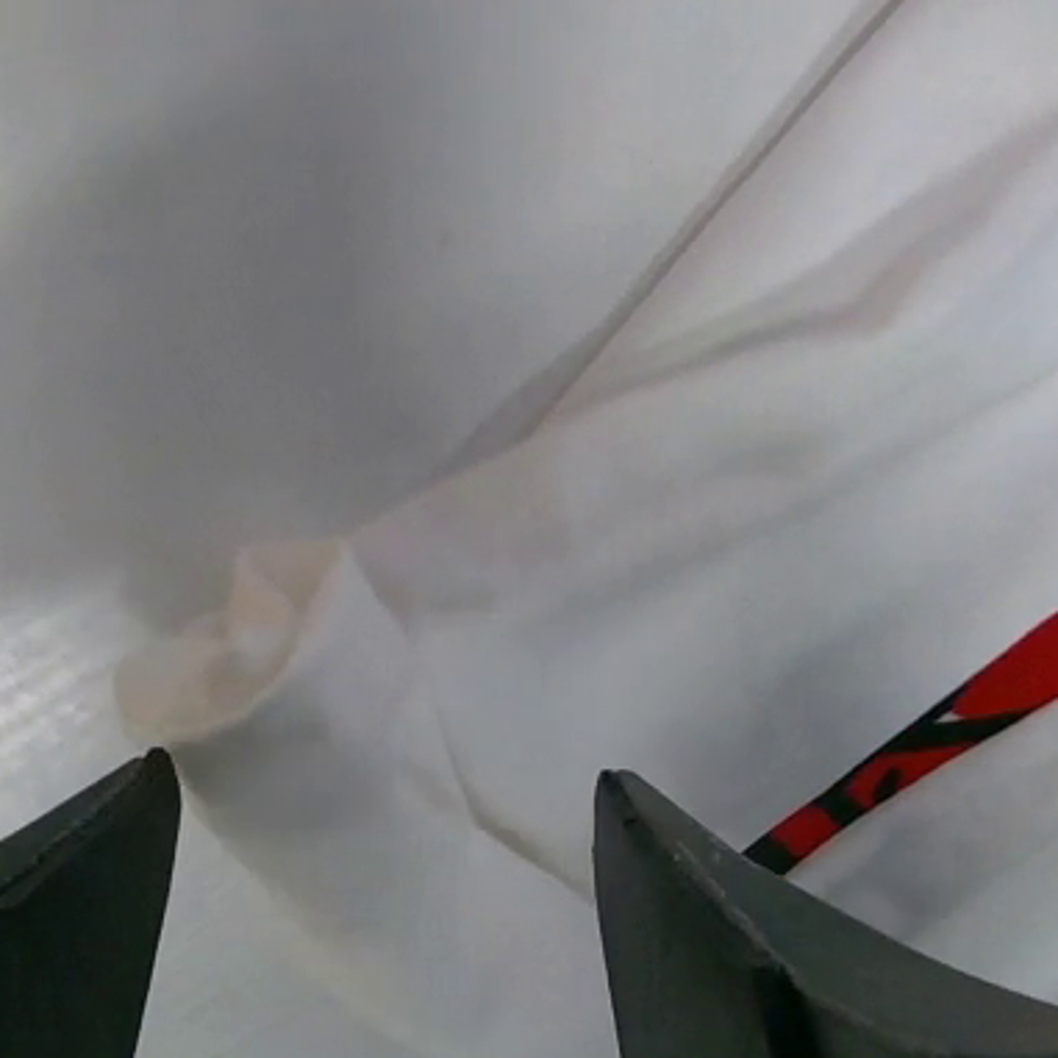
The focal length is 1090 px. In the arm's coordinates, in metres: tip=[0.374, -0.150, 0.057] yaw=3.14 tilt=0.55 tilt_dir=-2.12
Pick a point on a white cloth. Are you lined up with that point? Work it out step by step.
White cloth: pixel (981, 320)
Going straight down, the gripper lands at: (320, 671)
Gap right in the image ≈ 0.136 m
Gap up in the image ≈ 0.052 m
Image right, in the arm's axes = (cos(yaw), sin(yaw)) = (cos(3.14), sin(3.14)) = (-1.000, 0.002)
Image up, in the arm's axes = (-sin(yaw), cos(yaw)) = (-0.002, -1.000)
Move = gap right × image right + gap up × image up = 0.136 × (-1.000, 0.002) + 0.052 × (-0.002, -1.000) = (-0.136, -0.052) m
Goal = tip + move = (0.374, -0.150) + (-0.136, -0.052) = (0.238, -0.202) m
Distance to move = √((-0.136)² + (-0.052)²) = 0.146 m
Lined up (within 0.02 m)? 0.146 ≥ 0.02, so no
